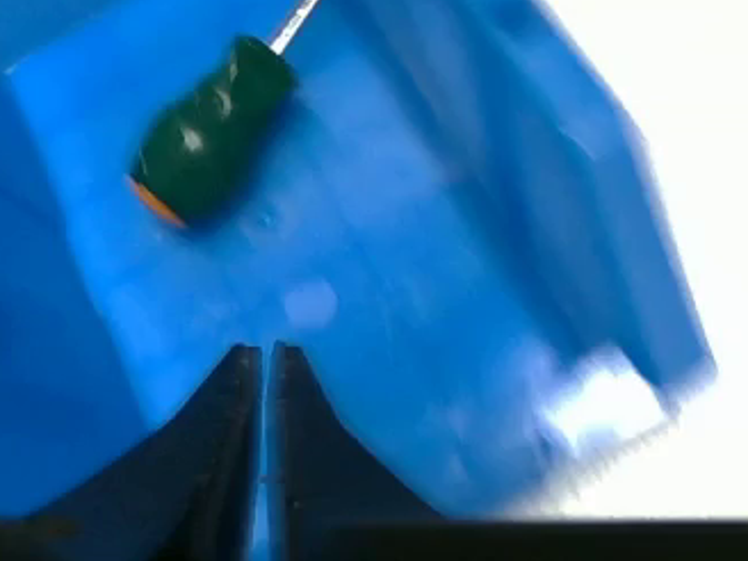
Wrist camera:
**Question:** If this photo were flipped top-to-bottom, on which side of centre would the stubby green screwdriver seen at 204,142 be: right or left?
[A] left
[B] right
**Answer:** [A]

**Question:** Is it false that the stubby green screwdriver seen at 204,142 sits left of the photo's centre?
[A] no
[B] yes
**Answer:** [A]

